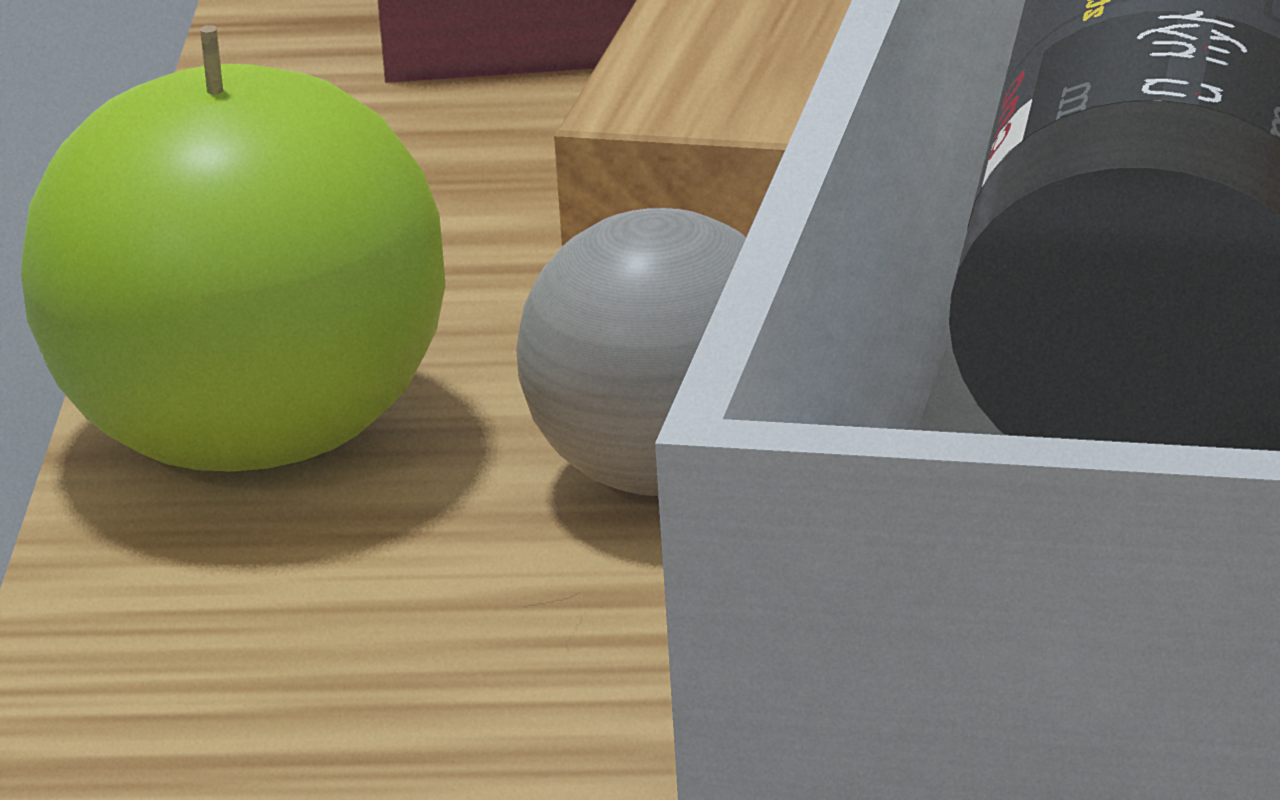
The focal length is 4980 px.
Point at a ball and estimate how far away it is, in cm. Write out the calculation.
Position in the image: (620, 336)
Opposite edges: (570, 462), (656, 208)
Size in the image = √((656 - 570)² + (462 - 208)²) = 268 px
Real size ≈ 4.0 cm
Distance = focal length · real size / size in the image = 4980 · 4.0 / 268 = 74.3 cm
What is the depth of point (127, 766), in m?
0.690
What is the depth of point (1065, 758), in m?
0.616
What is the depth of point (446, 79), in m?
0.883
